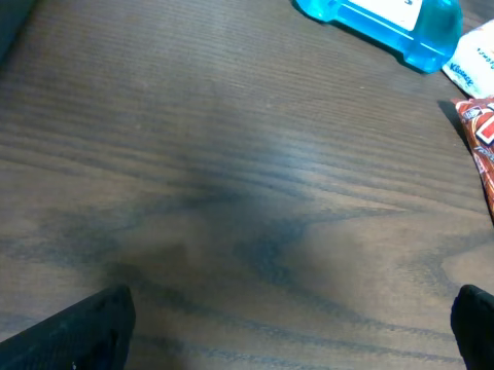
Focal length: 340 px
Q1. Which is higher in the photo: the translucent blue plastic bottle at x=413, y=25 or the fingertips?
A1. the translucent blue plastic bottle at x=413, y=25

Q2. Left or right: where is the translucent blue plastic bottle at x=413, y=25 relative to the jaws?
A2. right

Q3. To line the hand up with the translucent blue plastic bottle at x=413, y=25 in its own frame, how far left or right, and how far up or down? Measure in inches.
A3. 3.7 in to the right, then 2.8 in up

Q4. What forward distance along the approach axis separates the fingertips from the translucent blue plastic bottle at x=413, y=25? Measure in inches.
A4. 8.4 in

